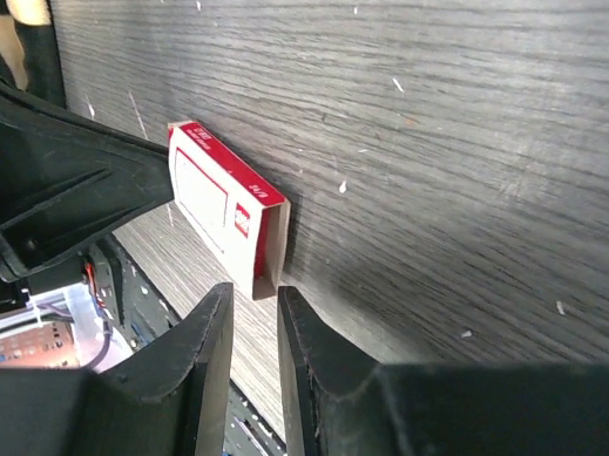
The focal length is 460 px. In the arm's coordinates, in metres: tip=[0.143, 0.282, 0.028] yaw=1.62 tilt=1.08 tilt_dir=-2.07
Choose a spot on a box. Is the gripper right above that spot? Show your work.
Box: pixel (235, 210)
Where the gripper would land: (301, 280)
Offset right in the image ~ -0.015 m
Offset up in the image ~ 0.024 m
Image right, in the arm's axes = (cos(yaw), sin(yaw)) = (cos(1.62), sin(1.62)) = (-0.049, 0.999)
Image up, in the arm's axes = (-sin(yaw), cos(yaw)) = (-0.999, -0.049)
Move = offset right * image right + offset up * image up = -0.015 * (-0.049, 0.999) + 0.024 * (-0.999, -0.049) = (-0.023, -0.016) m
Target = tip + move = (0.143, 0.282) + (-0.023, -0.016) = (0.120, 0.266) m
Length of the move = sqrt((-0.023)**2 + (-0.016)**2) = 0.028 m
Lined up (within 0.02 m)? 0.028 >= 0.02, so no
